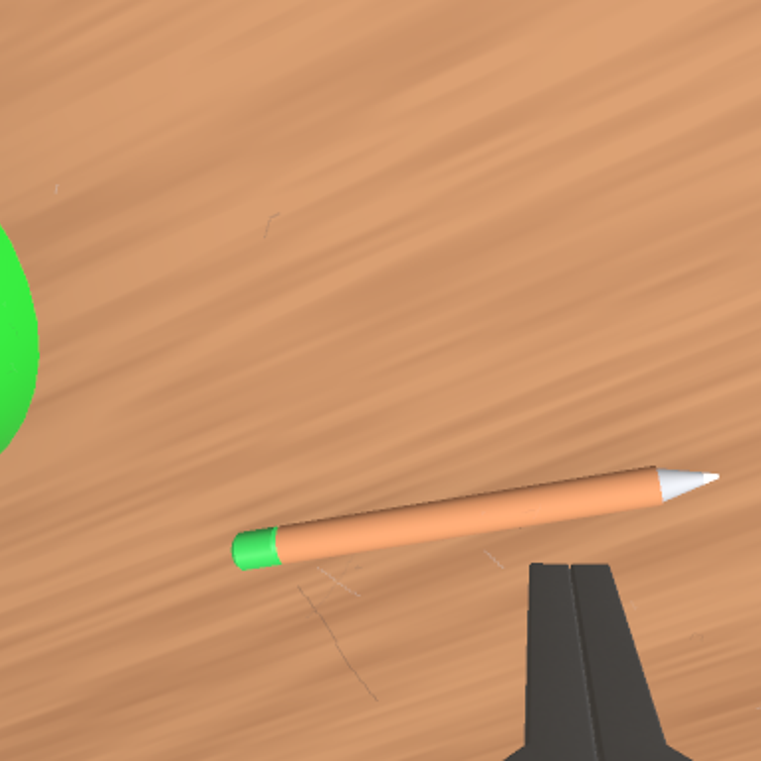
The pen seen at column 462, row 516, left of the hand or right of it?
Left.
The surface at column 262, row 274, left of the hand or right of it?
Left.
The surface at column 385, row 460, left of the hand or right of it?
Left.
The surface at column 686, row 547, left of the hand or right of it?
Right.
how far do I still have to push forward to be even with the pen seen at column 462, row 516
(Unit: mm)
27 millimeters.
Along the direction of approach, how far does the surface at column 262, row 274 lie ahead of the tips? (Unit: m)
0.035 meters.
